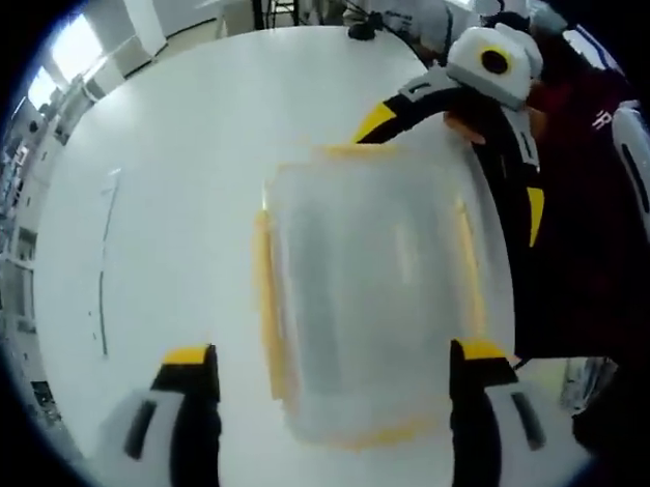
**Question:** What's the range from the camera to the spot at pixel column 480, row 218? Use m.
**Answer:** 0.229 metres

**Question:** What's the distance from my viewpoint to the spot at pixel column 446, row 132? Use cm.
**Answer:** 26.3 centimetres

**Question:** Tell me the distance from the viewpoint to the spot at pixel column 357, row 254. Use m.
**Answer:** 0.213 metres

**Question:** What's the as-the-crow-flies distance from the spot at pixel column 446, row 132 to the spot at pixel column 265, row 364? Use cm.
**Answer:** 38.3 centimetres

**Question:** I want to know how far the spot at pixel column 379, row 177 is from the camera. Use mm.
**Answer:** 236 millimetres

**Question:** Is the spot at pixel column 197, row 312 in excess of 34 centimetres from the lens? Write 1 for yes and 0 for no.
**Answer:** 0

